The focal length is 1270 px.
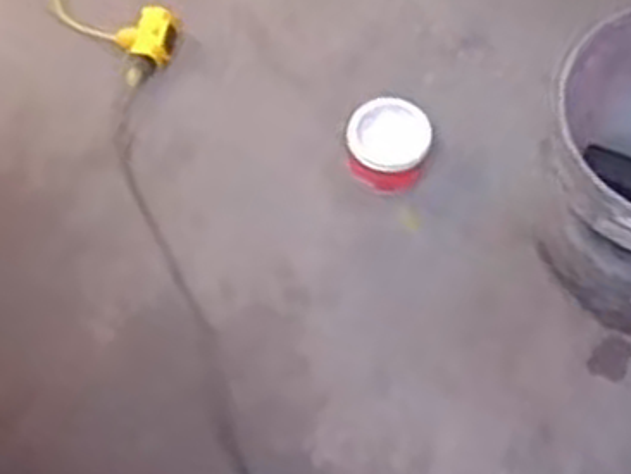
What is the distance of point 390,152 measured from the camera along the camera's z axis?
1.637 meters

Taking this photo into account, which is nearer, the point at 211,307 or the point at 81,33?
the point at 211,307

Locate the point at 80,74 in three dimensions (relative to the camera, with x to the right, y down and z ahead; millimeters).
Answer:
(-321, -222, 1751)

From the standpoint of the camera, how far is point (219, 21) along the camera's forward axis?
1791mm

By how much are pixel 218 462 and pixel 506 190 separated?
53.0 centimetres

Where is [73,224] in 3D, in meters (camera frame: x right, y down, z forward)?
(-0.309, -0.015, 1.636)

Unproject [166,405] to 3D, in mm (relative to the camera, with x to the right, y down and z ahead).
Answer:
(-179, 203, 1536)

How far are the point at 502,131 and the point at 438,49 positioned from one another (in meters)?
0.160

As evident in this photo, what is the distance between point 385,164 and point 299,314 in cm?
22.6

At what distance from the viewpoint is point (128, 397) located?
154.1cm

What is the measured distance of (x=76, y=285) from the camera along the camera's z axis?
1.599 metres

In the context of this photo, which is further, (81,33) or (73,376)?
(81,33)

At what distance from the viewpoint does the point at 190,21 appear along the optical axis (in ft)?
5.881

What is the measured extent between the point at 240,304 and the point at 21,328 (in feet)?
0.888

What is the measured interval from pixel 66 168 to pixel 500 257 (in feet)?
1.913

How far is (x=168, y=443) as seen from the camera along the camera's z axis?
1522mm

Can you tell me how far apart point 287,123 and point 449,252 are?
0.282m

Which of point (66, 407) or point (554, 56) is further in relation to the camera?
point (554, 56)

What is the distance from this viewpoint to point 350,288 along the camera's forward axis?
1610 millimetres

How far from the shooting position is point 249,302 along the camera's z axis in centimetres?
157.4

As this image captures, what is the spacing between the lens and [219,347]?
5.108 ft
